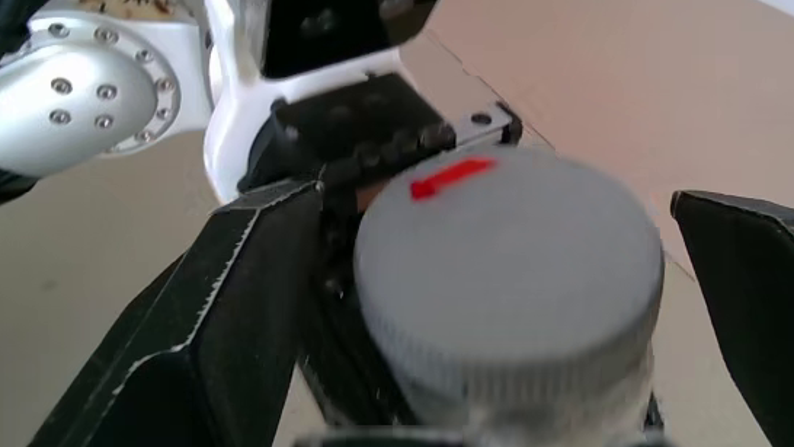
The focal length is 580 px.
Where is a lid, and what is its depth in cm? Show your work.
Location: (506, 271)
Edge pixels: (357, 275), (662, 275)
Span in pixels = 662 − 357 = 305 px
Actual span ≈ 4.7 cm
Depth = focal length × actual span / span in pixels = 580 × 4.7 / 305 = 8.9 cm
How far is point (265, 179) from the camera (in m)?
0.144
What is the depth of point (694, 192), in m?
0.097
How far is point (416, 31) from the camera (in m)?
0.138
